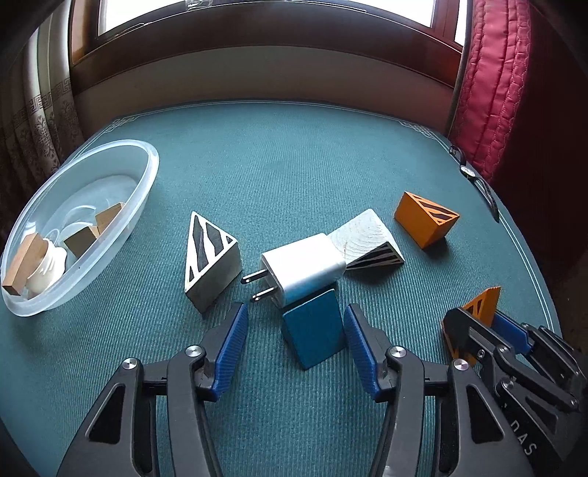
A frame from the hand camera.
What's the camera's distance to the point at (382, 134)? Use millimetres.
around 306 millimetres
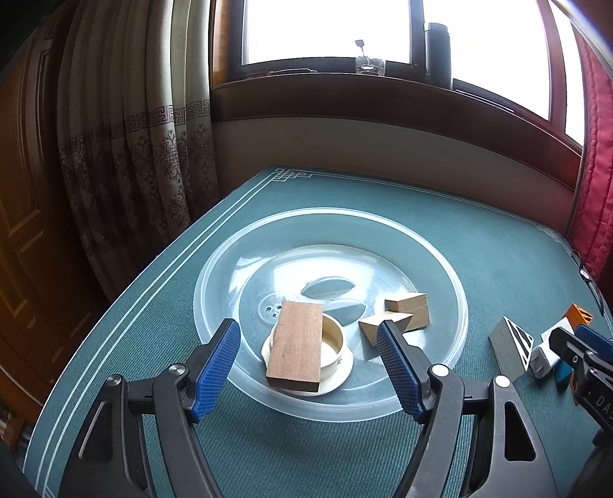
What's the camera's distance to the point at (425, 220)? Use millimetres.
around 322 millimetres
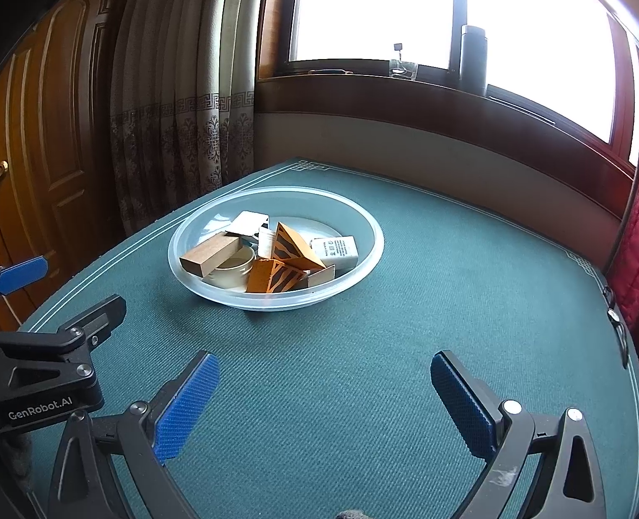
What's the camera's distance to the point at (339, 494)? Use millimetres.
around 97 millimetres
